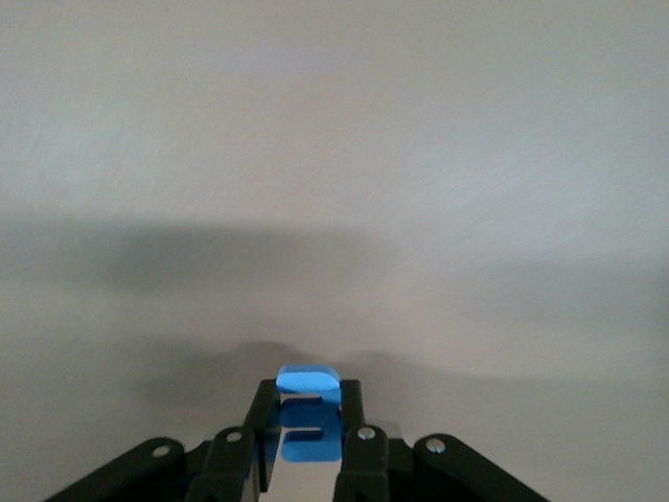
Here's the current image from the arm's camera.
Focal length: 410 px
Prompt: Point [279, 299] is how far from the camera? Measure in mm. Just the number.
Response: 196

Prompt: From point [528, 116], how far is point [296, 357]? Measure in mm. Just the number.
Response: 159

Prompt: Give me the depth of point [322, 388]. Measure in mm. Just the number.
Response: 148

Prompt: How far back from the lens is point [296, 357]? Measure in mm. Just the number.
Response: 197

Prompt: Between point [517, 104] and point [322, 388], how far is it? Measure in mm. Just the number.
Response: 155

